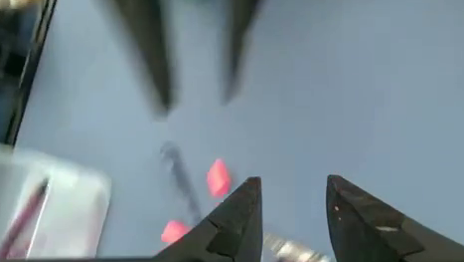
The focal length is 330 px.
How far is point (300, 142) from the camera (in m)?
0.24
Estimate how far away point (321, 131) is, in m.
0.24
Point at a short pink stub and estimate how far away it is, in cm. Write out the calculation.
Location: (176, 226)
Edges: (163, 241), (181, 223)
Size in the image = sqrt((181 - 163)^2 + (241 - 223)^2) = 25 px
True size ≈ 1.9 cm
Depth = focal length * true size / size in the image = 330 * 1.9 / 25 = 25.1 cm
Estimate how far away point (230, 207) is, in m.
0.08
